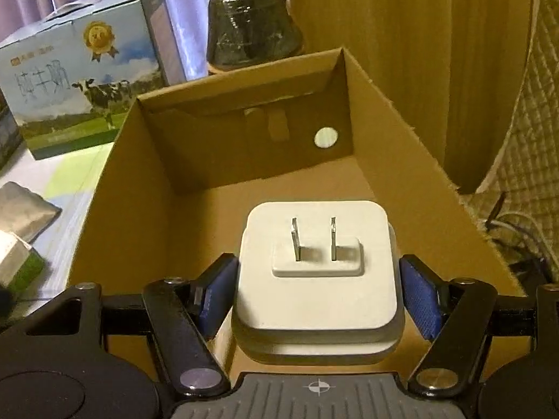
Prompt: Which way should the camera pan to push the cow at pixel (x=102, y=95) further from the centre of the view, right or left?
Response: Right

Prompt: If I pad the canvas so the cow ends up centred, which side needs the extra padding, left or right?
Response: Left

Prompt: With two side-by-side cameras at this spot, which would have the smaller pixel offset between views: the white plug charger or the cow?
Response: The cow

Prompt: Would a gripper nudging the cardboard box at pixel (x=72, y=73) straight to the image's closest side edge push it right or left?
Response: Left

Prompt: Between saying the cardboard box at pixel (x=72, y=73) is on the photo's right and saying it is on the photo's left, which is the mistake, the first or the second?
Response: The first

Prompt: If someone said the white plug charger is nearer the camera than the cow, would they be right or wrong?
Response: Right

